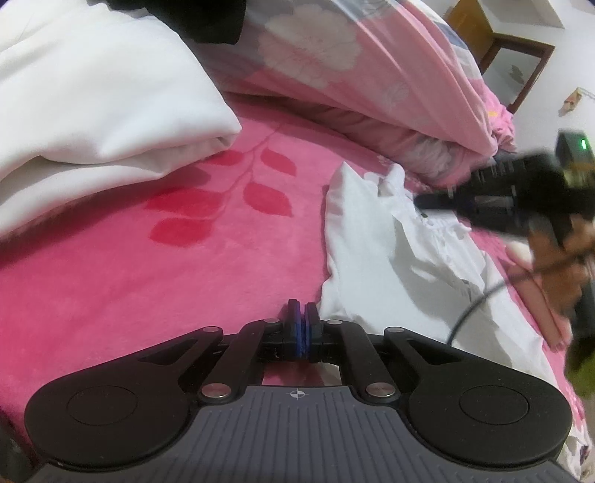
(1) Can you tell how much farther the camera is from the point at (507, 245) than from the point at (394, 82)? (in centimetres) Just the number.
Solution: 22.4
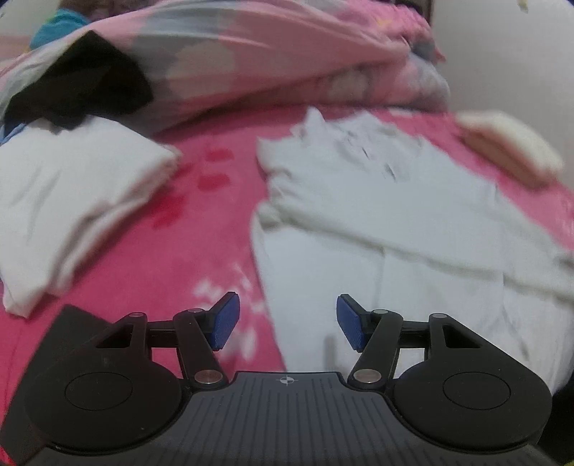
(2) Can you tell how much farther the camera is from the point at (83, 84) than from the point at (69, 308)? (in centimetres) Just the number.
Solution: 9.6
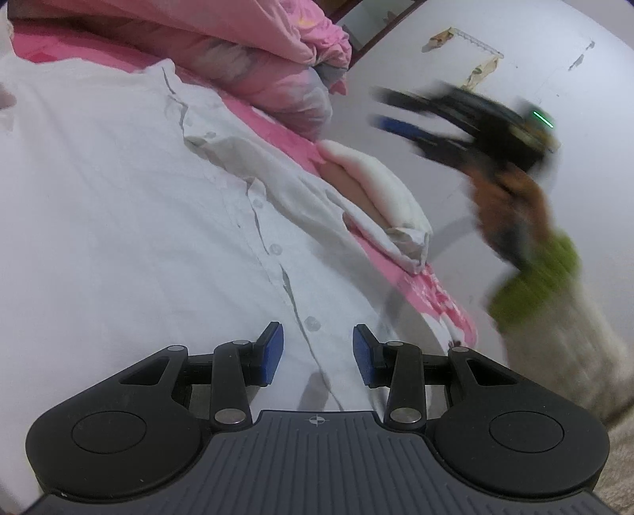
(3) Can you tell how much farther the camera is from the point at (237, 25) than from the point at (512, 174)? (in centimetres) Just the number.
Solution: 16.4
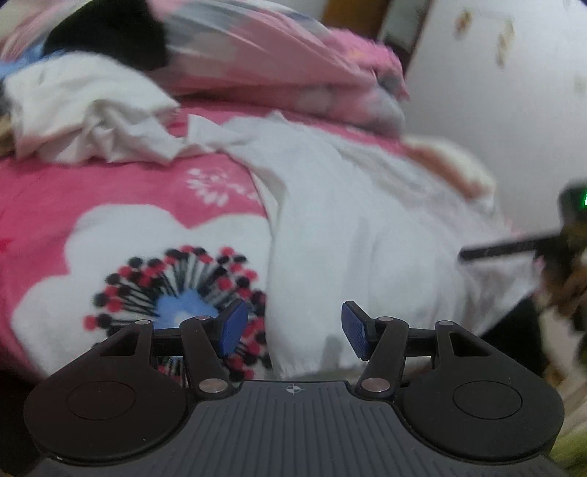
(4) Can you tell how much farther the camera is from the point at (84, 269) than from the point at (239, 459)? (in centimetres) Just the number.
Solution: 10.1
